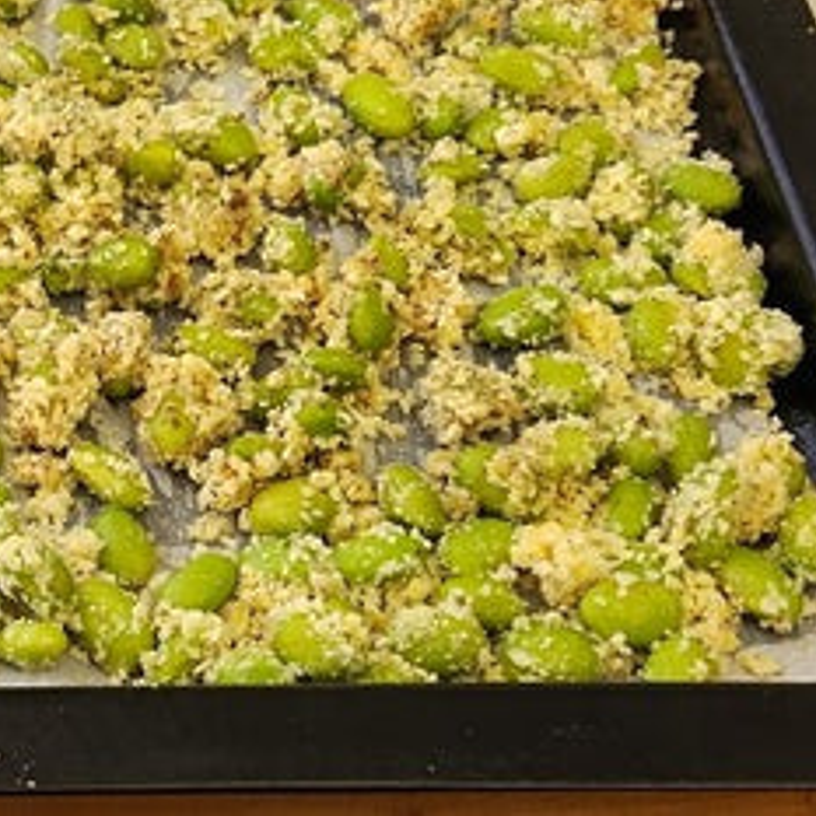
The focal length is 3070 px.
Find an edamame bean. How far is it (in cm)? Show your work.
Position in the image: (632, 611)
Opposite edges: (583, 607), (684, 614)
Span in the image = sqrt((684 - 583)^2 + (614 - 607)^2) = 101 px
True span: about 1.8 cm
Distance from the camera = focal length * true span / span in the image = 3070 * 1.8 / 101 = 54.7 cm
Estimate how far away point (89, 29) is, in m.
0.650
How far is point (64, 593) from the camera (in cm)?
54.3
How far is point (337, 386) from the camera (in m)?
0.579
